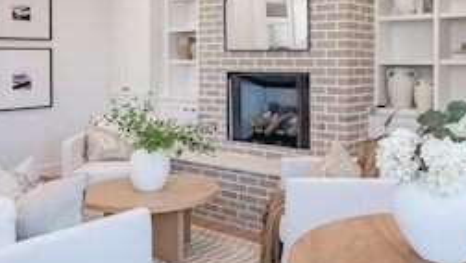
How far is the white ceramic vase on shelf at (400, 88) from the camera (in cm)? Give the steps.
Edges: (399, 67), (399, 109)
Real size ≈ 31.8 cm
Size in the image = 109 - 67 = 42 px
Focal length ≈ 530 px
Depth = focal length · real size / size in the image = 530 · 31.8 / 42 = 401.3 cm
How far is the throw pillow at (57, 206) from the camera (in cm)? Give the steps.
Edges: (17, 239), (88, 175)
Real size ≈ 35.8 cm
Size in the image = √((88 - 17)² + (239 - 175)²) = 96 px
Depth = focal length · real size / size in the image = 530 · 35.8 / 96 = 197.6 cm
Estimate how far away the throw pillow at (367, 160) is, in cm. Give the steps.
Edges: (368, 138), (367, 178)
Real size ≈ 24.0 cm
Size in the image = √((368 - 367)² + (178 - 138)²) = 40 px
Depth = focal length · real size / size in the image = 530 · 24.0 / 40 = 318.0 cm
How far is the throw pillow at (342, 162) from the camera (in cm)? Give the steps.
Edges: (317, 171), (362, 171)
Real size ≈ 25.0 cm
Size in the image = 362 - 317 = 45 px
Depth = focal length · real size / size in the image = 530 · 25.0 / 45 = 294.4 cm
